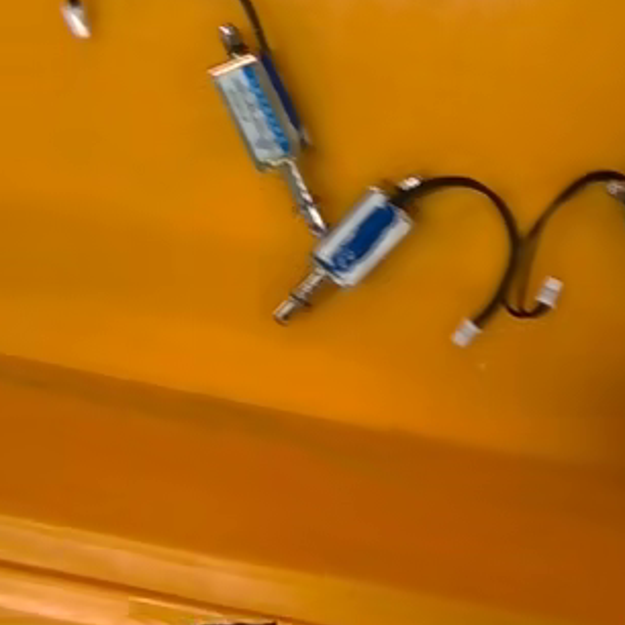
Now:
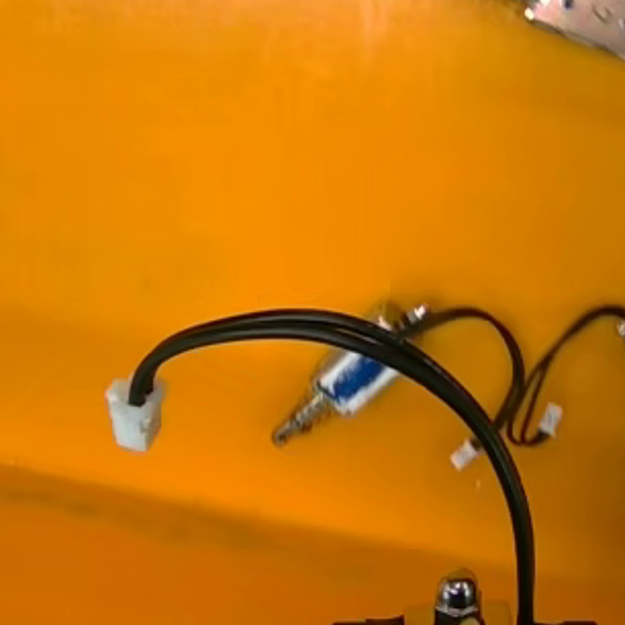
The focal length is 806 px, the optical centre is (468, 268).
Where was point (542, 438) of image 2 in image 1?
[541, 310]
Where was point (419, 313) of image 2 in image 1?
[412, 183]
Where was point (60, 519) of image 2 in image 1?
[76, 405]
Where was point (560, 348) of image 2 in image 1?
[553, 213]
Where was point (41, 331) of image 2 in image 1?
[54, 222]
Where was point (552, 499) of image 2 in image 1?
[556, 379]
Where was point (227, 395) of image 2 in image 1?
[233, 280]
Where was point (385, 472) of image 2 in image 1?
[389, 355]
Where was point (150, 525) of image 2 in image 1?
[162, 412]
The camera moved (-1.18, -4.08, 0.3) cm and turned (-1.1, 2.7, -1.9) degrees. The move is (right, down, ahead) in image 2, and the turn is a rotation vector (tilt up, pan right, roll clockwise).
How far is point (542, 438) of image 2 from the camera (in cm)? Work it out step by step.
In image 1: (541, 310)
Lens distortion: small
Without the rotation = (541, 310) rotated by (1.1, -2.7, 1.9) degrees = (502, 296)
Parallax in y = 296 - 438 = -142 px
Pixels from centre = 296 - 268 = 28 px
Depth = (focal length * move down - pixels from centre * move ahead) / parallax = (806 * (-4.08) - 28 * 0.3) / (-142) = (-3288.48 - 8.4) / (-142) = -3296.88 / (-142) = 23.2 cm
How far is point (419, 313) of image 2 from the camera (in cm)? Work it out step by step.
In image 1: (412, 183)
Lens distortion: small
Without the rotation = (412, 183) rotated by (1.1, -2.7, 1.9) degrees = (377, 164)
Parallax in y = 164 - 313 = -149 px
Pixels from centre = 164 - 268 = -104 px
Depth = (focal length * move down - pixels from centre * move ahead) / parallax = (806 * (-4.08) - (-104) * 0.3) / (-149) = (-3288.48 - (-31.2)) / (-149) = -3257.28 / (-149) = 21.9 cm
